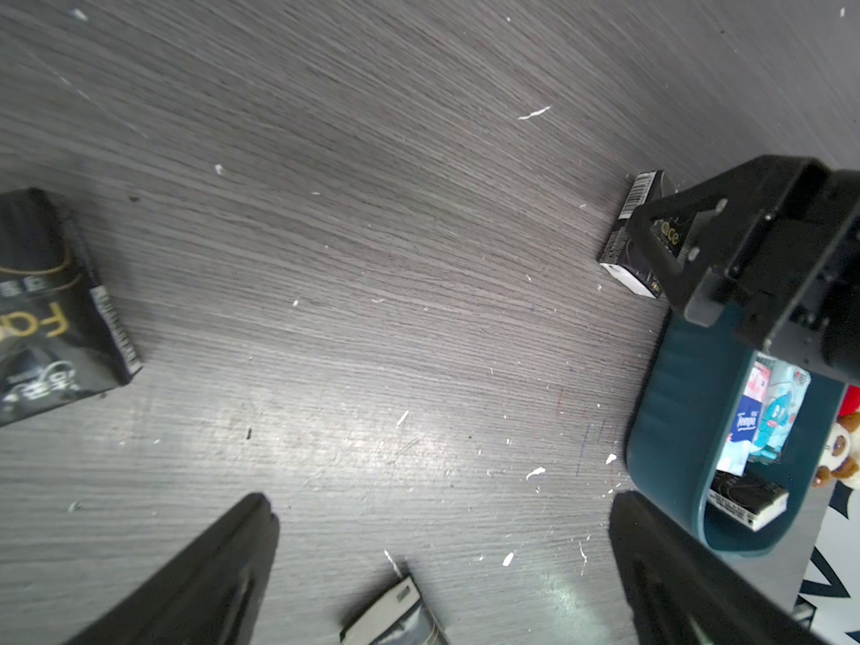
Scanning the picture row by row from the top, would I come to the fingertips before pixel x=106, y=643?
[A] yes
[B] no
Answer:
A
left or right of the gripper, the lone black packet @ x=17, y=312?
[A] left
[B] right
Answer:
A
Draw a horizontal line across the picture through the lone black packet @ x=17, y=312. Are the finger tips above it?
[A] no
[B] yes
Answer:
A
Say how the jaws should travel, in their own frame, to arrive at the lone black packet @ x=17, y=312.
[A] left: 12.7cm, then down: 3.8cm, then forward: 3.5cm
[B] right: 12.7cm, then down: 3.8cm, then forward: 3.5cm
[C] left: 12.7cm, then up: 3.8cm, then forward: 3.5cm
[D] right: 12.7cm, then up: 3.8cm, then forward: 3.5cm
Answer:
C
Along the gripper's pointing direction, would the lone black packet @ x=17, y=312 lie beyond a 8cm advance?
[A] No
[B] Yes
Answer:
A
